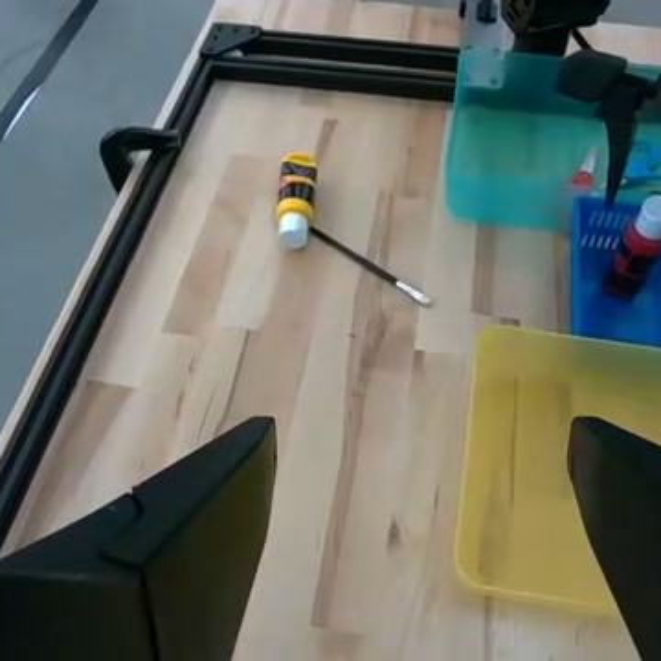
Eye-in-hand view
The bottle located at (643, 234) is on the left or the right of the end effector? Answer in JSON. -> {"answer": "right"}
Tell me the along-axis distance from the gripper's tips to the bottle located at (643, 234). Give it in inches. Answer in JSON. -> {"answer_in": 14.6}
